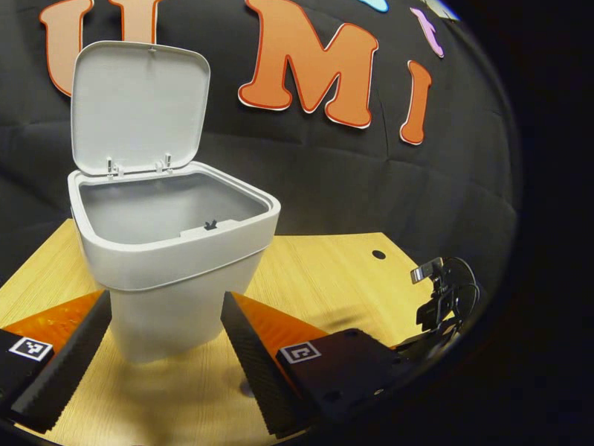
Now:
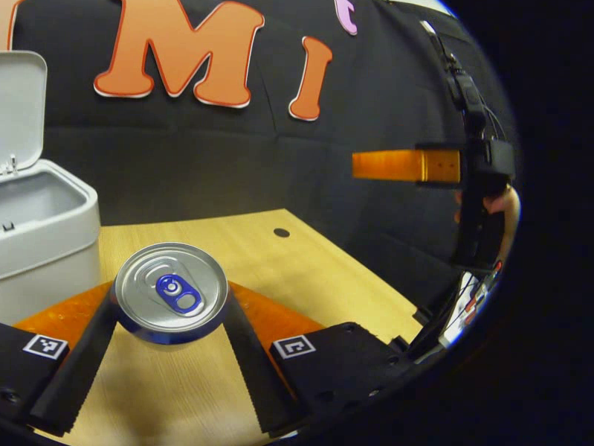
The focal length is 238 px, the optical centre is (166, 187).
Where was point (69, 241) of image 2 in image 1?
[253, 243]
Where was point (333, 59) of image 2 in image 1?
[432, 83]
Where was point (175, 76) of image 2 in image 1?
[311, 93]
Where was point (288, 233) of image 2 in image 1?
[384, 255]
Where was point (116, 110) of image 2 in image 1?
[254, 121]
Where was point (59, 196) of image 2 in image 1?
[212, 199]
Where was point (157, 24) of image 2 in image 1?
[293, 41]
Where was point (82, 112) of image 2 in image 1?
[222, 118]
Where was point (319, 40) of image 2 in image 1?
[420, 64]
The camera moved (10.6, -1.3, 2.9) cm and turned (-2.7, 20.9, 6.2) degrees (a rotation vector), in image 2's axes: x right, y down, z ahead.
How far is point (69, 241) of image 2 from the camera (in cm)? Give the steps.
Same point in image 1: (253, 243)
Lens distortion: too large to triangulate
Estimated depth ~ 22.2 cm
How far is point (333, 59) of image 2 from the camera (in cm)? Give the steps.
Same point in image 1: (432, 83)
Lens distortion: too large to triangulate
Estimated depth ~ 51.1 cm
